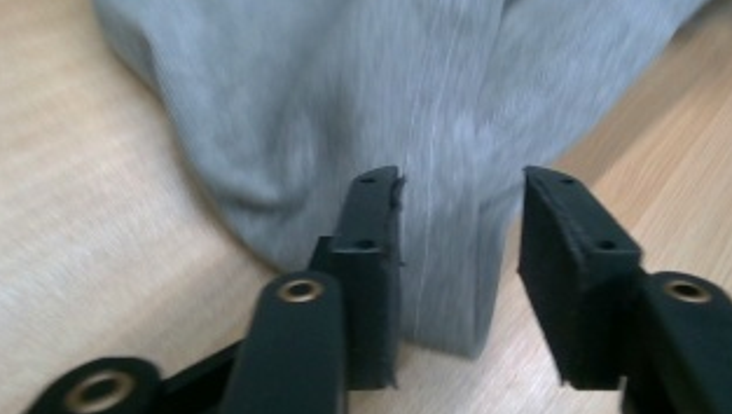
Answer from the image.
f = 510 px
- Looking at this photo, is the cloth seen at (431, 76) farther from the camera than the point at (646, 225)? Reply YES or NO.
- NO
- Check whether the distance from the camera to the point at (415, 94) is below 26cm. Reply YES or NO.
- YES
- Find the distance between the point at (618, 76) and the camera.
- roughly 13.7cm
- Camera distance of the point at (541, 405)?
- roughly 12.6cm
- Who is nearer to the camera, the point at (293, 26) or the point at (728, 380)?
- the point at (728, 380)
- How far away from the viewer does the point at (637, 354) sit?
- roughly 6.7cm
